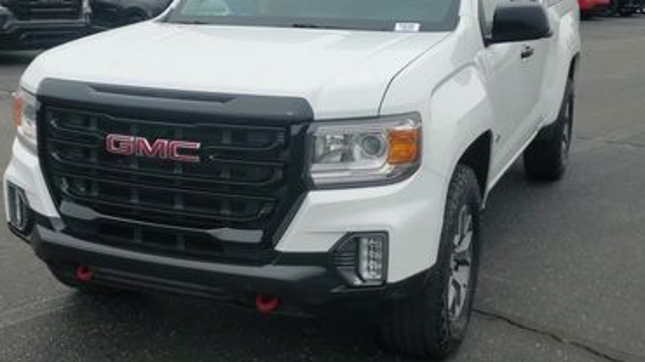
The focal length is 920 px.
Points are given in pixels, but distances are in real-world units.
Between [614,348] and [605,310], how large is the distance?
1.53ft

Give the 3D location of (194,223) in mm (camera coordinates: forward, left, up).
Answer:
(3348, 471, -157)

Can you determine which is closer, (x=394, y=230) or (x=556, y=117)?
(x=394, y=230)

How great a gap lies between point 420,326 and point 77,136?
5.00 ft

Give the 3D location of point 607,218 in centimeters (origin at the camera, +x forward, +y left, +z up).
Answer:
(626, -189, -25)

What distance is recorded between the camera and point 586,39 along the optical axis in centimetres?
2291

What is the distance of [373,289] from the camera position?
10.8 ft

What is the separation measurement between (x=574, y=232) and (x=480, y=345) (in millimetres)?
2031

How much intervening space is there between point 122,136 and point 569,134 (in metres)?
5.15

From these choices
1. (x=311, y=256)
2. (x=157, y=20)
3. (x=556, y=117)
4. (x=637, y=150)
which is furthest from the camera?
(x=637, y=150)

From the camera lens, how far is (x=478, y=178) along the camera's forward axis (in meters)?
4.34

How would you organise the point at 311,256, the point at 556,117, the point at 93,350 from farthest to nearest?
the point at 556,117
the point at 93,350
the point at 311,256

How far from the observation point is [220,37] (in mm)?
4113

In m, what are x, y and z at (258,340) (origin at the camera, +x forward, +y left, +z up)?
(4.08, 0.28, -0.71)

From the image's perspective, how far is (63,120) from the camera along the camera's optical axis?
3.49 m

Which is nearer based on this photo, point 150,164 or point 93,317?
point 150,164

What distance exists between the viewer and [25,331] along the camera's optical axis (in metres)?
4.09

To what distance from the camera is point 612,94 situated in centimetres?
1271

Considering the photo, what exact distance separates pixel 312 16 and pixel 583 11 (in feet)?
86.8

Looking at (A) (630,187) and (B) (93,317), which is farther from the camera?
(A) (630,187)

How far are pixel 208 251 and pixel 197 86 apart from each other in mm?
607

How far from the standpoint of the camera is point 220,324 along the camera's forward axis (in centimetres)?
424

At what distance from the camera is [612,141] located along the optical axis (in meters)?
9.15
